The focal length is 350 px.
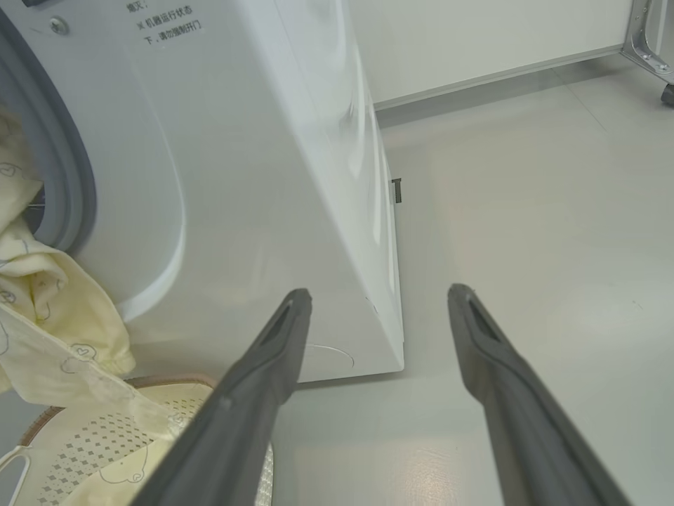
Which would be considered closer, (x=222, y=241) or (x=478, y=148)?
(x=222, y=241)

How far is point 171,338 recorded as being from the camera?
385 millimetres

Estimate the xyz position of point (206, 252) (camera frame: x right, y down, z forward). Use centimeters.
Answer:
(-10.0, 0.0, 27.8)

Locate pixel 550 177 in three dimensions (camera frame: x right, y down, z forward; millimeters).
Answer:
(392, -139, 587)

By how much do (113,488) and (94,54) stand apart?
51.4 centimetres

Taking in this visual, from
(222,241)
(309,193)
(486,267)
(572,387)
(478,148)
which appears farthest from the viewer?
(478,148)

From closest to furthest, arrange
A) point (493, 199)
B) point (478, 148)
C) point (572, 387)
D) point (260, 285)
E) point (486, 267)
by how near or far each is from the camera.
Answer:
point (260, 285), point (572, 387), point (486, 267), point (493, 199), point (478, 148)

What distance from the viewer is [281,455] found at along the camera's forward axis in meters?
0.439

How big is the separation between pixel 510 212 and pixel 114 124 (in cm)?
55.6

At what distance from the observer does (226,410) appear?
6.7 cm

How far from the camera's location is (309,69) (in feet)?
0.788

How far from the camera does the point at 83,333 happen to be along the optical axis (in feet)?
1.100

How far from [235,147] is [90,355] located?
0.264 meters

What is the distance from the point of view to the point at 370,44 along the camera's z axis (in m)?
0.668

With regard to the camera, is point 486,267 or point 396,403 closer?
point 396,403

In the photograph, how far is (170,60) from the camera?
175mm

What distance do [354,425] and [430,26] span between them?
707 millimetres

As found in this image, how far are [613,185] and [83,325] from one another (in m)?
0.756

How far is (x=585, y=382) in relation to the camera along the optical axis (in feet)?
1.213

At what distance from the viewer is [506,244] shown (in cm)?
52.9

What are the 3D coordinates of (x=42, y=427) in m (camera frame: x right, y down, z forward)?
(-0.348, 0.206, 0.431)

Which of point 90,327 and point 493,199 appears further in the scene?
point 493,199

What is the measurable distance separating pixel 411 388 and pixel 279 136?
1.182 feet
